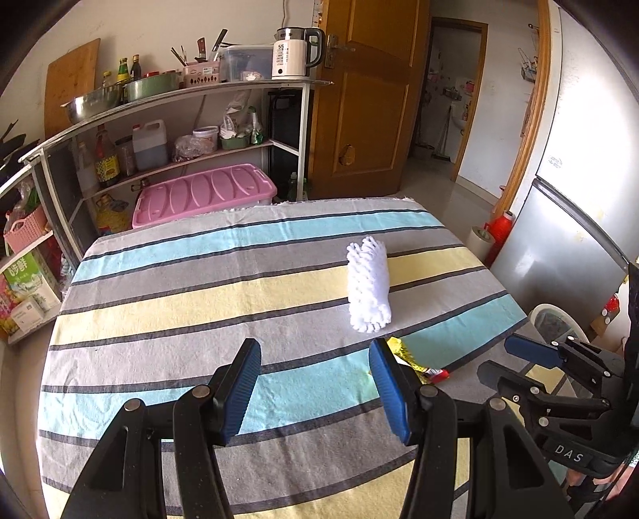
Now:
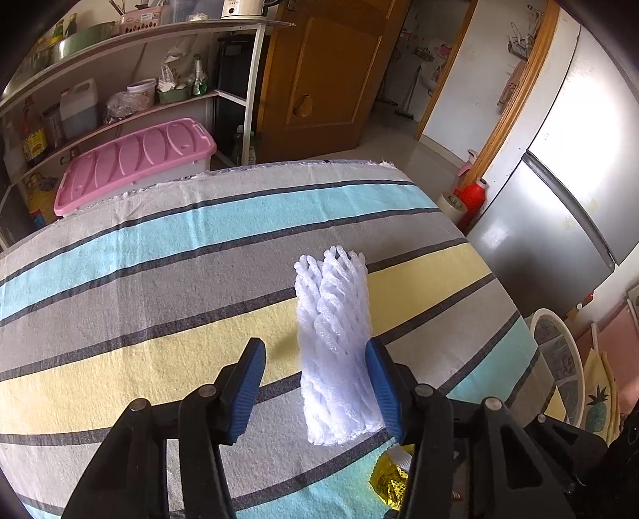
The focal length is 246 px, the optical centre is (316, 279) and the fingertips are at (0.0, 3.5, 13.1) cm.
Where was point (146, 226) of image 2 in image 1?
[252, 228]
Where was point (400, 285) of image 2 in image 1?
[408, 265]
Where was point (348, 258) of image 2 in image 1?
[373, 242]
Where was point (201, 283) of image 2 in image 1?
[290, 256]
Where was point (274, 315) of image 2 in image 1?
[333, 272]
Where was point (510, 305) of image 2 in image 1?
[497, 286]
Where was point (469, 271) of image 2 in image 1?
[462, 262]
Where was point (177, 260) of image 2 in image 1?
[276, 245]
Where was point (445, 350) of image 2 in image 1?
[440, 302]
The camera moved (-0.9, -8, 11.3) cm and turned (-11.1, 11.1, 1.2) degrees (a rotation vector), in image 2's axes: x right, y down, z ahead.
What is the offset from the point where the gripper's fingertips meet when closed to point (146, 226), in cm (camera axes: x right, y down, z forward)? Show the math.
Match in image 1: (252, 228)
Lens distortion: too large to triangulate
Estimated depth ≈ 15.7 cm
Right of the camera ≈ -13.4 cm
Down from the camera ≈ -4.1 cm
From the fingertips = (right, down, depth) − fingertips = (-13.4, -4.1, 15.7) − (0.0, 3.5, 13.1) = (-13.4, -7.6, 2.6) cm
Would closing now pinch that exact spot? no
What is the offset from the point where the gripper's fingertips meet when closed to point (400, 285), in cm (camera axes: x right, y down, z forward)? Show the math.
Match in image 1: (408, 265)
Lens distortion: small
Without the rotation = (408, 265) rotated by (11.1, -11.1, -1.2) degrees = (358, 216)
Disparity in y = 216 − 285 = -69 px
Pixels from centre = 216 − 279 = -63 px
Depth = (focal length × move down − pixels from centre × move ahead) ÷ disparity = (246 × (-8) − (-63) × 11.3) ÷ (-69) = (-1968 − (-711.9)) ÷ (-69) = -1256.1 ÷ (-69) = 18.2 cm
Right of the camera ≈ 6.5 cm
Down from the camera ≈ 0.5 cm
From the fingertips = (right, down, depth) − fingertips = (6.5, 0.5, 18.2) − (0.0, 3.5, 13.1) = (6.5, -3.0, 5.1) cm
Would closing now pinch that exact spot? no
